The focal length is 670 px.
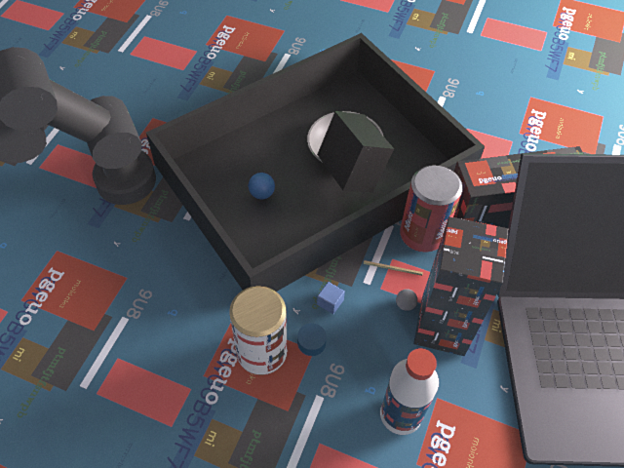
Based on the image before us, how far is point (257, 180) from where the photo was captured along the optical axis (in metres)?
0.985

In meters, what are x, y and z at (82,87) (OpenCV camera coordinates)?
(-0.399, -0.255, 1.144)

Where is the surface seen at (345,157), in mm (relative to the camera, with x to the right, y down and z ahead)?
(47, -108, 946)

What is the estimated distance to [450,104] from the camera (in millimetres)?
1135

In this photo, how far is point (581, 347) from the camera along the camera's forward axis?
2.890 ft

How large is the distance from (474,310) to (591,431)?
0.698 ft

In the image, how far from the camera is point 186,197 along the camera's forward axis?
95.7 centimetres

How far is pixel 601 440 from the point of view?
815 millimetres

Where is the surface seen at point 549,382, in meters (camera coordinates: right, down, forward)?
(0.296, 0.186, 0.852)

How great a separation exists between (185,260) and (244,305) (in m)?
0.207

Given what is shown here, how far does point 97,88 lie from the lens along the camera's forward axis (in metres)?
1.143

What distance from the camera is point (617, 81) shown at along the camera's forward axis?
1172 mm

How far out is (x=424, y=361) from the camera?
0.703m

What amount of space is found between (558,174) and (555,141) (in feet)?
0.911

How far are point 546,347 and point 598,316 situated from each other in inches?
3.51

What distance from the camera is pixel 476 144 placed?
3.238 ft

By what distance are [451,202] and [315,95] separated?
0.372 m

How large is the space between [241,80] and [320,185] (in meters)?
0.269
